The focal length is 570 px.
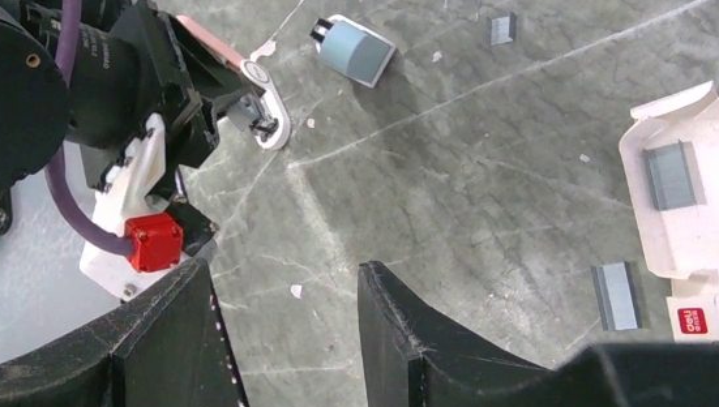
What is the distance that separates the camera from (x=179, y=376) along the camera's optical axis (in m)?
0.112

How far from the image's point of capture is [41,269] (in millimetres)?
609

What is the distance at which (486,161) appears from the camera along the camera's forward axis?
282 mm

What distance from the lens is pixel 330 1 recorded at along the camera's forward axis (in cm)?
36.9

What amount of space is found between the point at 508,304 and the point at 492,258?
22 mm

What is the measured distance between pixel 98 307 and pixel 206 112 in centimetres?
31.6

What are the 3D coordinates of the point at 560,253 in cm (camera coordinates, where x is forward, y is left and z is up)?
(25.3, -8.6, -2.2)

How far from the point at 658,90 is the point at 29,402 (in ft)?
0.816

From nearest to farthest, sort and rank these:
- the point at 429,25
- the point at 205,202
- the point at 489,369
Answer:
the point at 489,369 → the point at 429,25 → the point at 205,202

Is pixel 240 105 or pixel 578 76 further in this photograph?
pixel 240 105

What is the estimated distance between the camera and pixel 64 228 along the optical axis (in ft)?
1.911

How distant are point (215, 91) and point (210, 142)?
0.228 feet

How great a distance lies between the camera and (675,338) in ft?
0.671

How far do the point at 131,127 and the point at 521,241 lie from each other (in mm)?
191

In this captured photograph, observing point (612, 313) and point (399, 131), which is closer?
point (612, 313)

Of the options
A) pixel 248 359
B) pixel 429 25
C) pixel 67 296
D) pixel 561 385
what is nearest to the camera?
pixel 561 385

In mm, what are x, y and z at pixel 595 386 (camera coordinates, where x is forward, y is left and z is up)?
(37, -15, -12)

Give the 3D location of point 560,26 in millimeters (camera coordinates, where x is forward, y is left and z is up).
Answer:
(268, -91, 81)

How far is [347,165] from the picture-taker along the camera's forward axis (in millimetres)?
339

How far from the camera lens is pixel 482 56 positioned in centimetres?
29.2

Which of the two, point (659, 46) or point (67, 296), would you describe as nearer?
point (659, 46)

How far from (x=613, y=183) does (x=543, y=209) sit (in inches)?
1.20

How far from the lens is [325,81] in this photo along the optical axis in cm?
36.2
